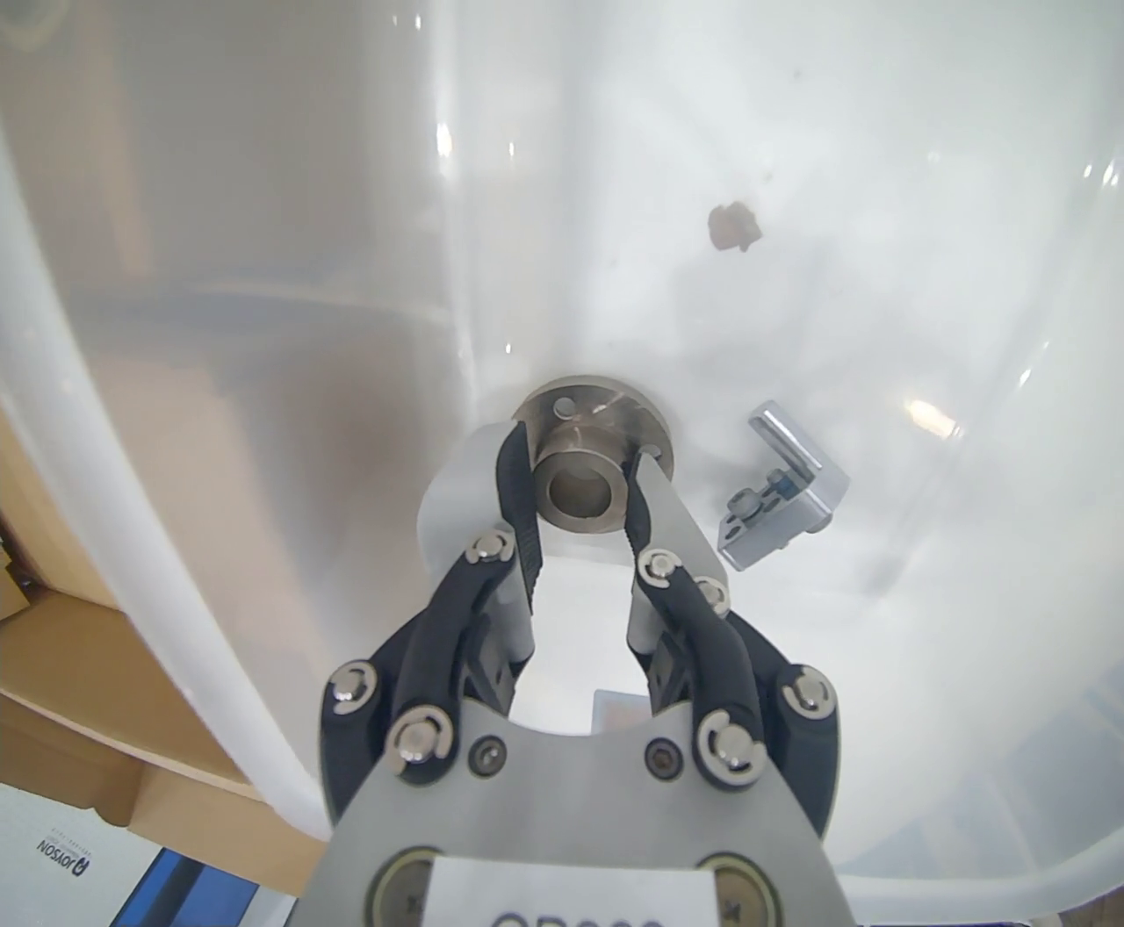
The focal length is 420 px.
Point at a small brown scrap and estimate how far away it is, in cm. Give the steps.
Pixel: (731, 226)
Opposite edges: (710, 234), (756, 222)
Size in pixels = √((756 − 710)² + (234 − 222)²) = 48 px
Actual size ≈ 1.2 cm
Depth = focal length × actual size / size in pixels = 420 × 1.2 / 48 = 10.5 cm
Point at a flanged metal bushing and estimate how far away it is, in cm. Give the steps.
Pixel: (607, 410)
Opposite edges: (579, 377), (617, 526)
Size in pixels = √((617 − 579)² + (526 − 377)²) = 154 px
Actual size ≈ 4.8 cm
Depth = focal length × actual size / size in pixels = 420 × 4.8 / 154 = 13.1 cm
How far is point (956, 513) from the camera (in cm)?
13.5
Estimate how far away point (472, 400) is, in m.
0.137
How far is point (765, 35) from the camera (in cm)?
8.5
